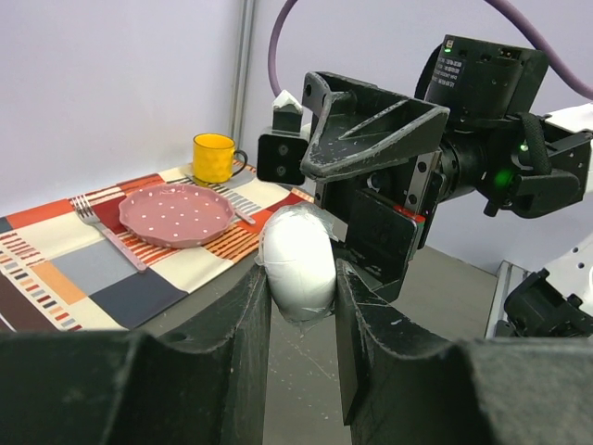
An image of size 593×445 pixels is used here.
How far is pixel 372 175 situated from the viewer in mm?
235

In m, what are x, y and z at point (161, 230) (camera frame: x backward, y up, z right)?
(-0.609, -0.012, -0.235)

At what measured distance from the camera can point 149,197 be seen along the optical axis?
683 mm

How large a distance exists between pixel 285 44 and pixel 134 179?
1.488 ft

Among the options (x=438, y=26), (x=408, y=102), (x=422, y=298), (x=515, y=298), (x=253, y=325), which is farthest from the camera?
(x=438, y=26)

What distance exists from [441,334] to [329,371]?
7.83 inches

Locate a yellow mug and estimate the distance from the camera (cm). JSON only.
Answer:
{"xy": [214, 158], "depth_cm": 76.5}

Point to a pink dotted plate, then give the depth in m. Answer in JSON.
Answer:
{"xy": [176, 213], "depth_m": 0.658}

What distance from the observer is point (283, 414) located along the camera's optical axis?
1.276 ft

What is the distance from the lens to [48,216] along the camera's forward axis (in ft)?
1.927

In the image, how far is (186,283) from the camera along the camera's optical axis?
0.526 meters

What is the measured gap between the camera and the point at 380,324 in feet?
0.281

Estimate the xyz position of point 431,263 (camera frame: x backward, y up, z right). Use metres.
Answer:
(-0.697, -0.078, 0.251)

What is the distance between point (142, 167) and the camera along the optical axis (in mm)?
794

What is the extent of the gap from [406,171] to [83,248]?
0.517m

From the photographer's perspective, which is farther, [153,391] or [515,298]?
[515,298]

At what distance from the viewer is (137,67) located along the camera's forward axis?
68.9 centimetres

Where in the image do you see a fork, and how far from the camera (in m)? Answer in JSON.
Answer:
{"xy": [107, 232], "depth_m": 0.580}

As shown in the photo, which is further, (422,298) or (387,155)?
(422,298)

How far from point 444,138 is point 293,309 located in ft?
0.626
